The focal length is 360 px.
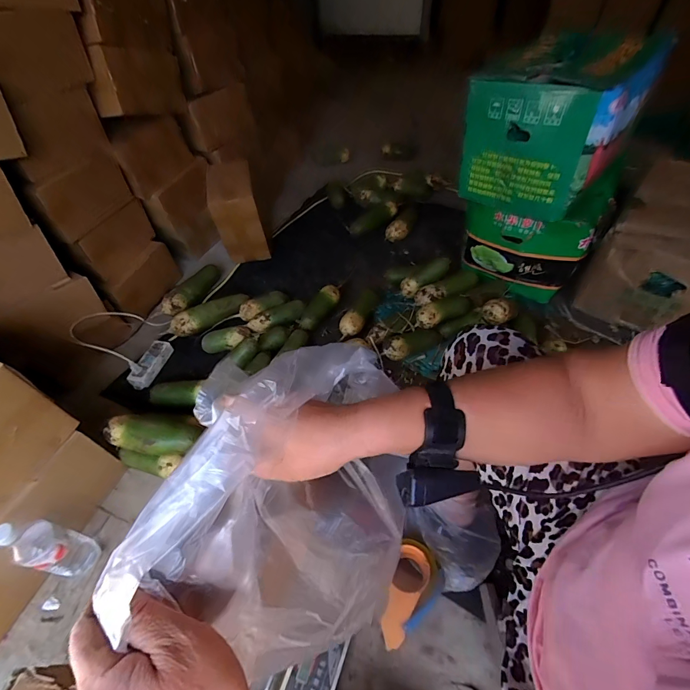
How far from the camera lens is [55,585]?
0.719m

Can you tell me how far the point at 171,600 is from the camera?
0.230 meters

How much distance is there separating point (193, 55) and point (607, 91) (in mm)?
1000

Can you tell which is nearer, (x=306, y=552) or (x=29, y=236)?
(x=306, y=552)

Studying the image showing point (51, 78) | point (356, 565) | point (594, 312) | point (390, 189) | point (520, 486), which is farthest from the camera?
point (390, 189)

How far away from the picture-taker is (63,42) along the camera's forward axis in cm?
76.8

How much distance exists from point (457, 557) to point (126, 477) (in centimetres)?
73.8

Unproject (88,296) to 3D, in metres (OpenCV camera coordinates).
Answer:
(-0.651, -0.123, 0.924)

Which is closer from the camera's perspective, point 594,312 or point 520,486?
point 520,486

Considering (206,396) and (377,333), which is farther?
(377,333)

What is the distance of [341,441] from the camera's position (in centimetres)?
31.1

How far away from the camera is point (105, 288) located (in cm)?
101.4

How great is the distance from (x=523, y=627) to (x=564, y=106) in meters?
0.851

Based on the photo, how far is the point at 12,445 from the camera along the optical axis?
0.607m

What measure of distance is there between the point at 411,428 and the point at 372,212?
42.15 inches

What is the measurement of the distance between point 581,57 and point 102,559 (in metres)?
1.374

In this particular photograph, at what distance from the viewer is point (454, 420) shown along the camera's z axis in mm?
317

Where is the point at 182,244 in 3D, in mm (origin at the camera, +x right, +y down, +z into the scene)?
(-557, -346, 1246)

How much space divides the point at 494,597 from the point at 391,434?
531 mm

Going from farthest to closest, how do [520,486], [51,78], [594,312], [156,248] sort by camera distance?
[156,248]
[594,312]
[51,78]
[520,486]

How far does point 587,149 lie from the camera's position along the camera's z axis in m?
0.717

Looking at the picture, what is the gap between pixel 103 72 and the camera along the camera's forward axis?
33.14 inches

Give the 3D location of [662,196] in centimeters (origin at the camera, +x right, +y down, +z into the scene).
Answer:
(72.1, -33.6, 82.6)
